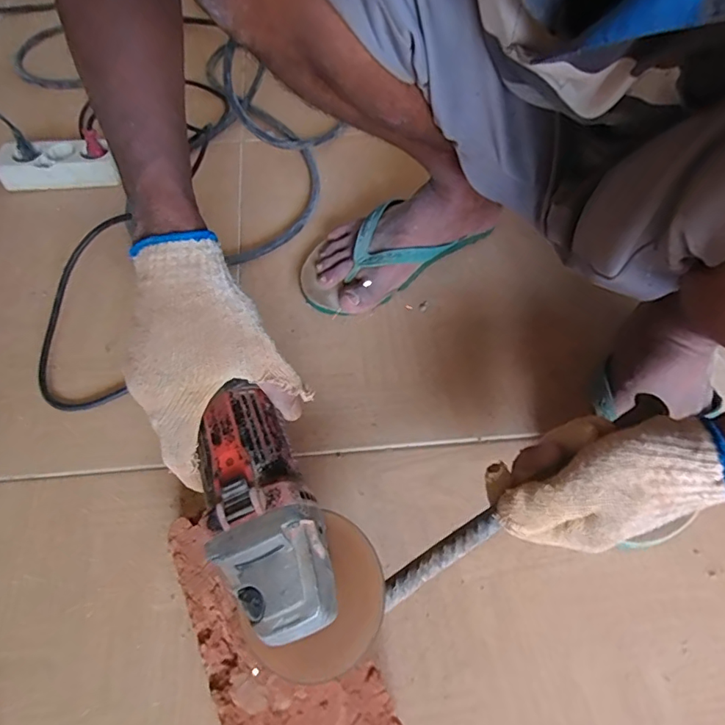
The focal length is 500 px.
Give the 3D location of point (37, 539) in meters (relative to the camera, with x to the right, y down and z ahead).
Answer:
(-0.272, 0.147, 0.412)

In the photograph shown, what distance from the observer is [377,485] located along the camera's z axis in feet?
1.506

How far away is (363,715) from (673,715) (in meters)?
0.221

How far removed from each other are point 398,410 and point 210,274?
0.250m

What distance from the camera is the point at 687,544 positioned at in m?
0.449

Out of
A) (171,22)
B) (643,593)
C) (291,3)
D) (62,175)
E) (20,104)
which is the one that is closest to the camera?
(291,3)

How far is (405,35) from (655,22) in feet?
0.435

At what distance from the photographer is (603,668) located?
1.299ft

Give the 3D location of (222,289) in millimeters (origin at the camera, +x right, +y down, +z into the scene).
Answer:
(-91, -48, 317)

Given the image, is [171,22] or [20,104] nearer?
[171,22]

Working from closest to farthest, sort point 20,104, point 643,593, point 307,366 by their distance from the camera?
point 643,593 < point 307,366 < point 20,104

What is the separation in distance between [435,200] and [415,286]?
0.097 meters

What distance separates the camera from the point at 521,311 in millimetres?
579

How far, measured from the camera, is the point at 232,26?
0.813 feet

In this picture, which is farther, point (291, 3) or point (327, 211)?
point (327, 211)

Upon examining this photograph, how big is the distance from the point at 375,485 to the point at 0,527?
0.324 m

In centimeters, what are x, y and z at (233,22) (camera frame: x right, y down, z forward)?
(-6.7, -17.7, 24.5)

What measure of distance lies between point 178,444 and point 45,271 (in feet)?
1.377

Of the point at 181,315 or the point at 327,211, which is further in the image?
the point at 327,211

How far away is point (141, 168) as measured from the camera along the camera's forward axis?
0.999 feet

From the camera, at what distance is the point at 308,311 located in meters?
0.557

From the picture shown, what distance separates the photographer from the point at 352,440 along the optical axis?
0.482m

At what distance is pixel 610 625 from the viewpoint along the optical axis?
41.5 centimetres
